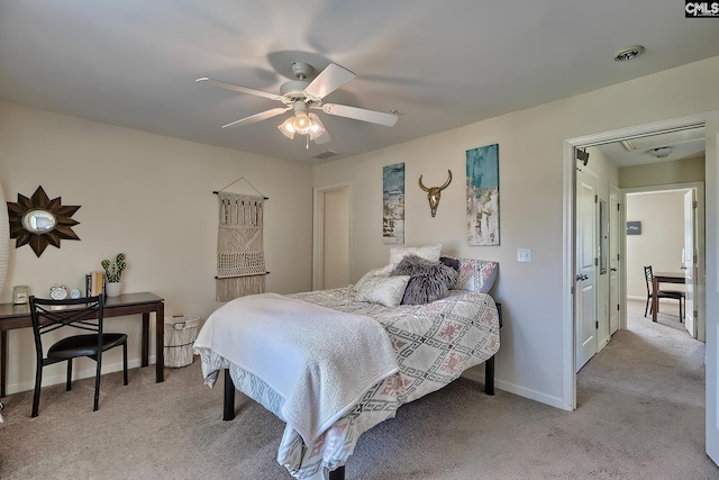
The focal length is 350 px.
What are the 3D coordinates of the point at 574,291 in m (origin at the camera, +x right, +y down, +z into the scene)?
(1.70, 0.41, 2.74)

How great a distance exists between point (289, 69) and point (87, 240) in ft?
8.51

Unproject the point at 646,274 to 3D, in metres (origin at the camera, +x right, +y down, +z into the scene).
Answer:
(4.80, 0.58, 5.80)

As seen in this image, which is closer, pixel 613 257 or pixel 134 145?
pixel 134 145

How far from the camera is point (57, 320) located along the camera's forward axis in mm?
2582

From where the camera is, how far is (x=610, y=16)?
1.72m

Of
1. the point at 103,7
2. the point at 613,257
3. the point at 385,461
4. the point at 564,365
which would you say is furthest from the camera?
the point at 613,257

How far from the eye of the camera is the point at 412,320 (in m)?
2.13

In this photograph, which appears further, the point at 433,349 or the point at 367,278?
the point at 367,278

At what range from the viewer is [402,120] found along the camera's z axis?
318 cm

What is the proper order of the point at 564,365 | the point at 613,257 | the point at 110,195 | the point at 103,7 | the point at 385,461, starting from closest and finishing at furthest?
the point at 103,7, the point at 385,461, the point at 564,365, the point at 110,195, the point at 613,257

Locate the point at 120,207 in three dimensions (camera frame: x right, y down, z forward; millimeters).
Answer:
(-2369, -323, 3441)

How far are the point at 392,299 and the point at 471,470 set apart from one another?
1.13 metres

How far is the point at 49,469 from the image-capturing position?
6.30 ft

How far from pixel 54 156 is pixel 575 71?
424cm

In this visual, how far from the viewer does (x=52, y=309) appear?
2.73 m

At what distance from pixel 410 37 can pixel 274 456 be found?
250 centimetres

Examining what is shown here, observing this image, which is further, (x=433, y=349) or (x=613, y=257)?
(x=613, y=257)

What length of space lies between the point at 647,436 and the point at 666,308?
17.9ft

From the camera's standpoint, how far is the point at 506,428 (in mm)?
2373

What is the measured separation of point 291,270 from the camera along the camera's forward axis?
4.79m

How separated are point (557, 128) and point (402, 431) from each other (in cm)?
254

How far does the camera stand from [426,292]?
105 inches
